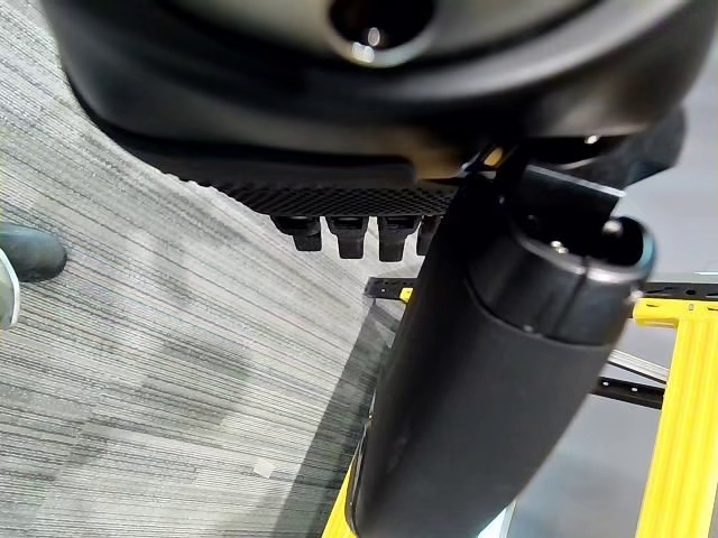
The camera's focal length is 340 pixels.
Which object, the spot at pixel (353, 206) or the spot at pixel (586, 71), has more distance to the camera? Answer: the spot at pixel (353, 206)
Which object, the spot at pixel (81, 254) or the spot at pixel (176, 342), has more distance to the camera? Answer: the spot at pixel (176, 342)
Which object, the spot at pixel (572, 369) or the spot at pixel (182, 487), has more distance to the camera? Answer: the spot at pixel (182, 487)
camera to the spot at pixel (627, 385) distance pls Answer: 0.64 metres
